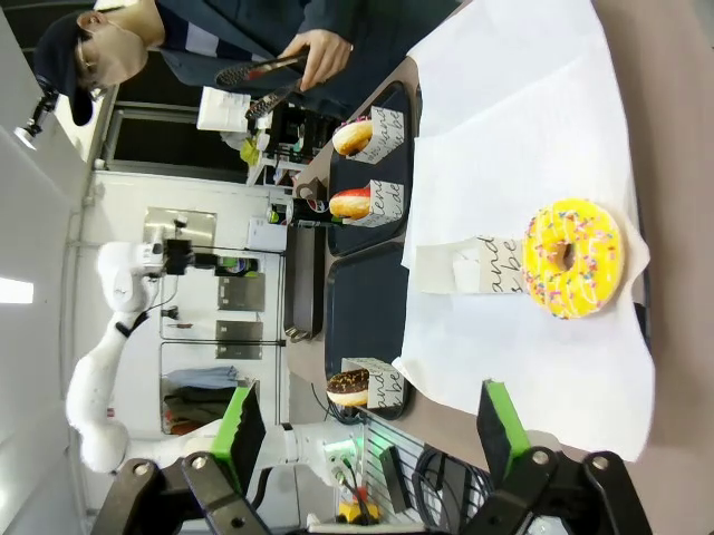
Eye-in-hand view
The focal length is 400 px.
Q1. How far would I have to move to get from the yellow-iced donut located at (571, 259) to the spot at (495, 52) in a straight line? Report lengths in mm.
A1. 257 mm

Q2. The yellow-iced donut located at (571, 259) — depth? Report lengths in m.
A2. 0.286 m

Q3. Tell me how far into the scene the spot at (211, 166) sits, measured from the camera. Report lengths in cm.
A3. 355.3 cm

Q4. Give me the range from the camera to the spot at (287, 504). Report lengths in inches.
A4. 126.8 in

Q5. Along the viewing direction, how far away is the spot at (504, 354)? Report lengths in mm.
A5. 368 mm

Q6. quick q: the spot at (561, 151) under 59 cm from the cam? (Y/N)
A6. Y

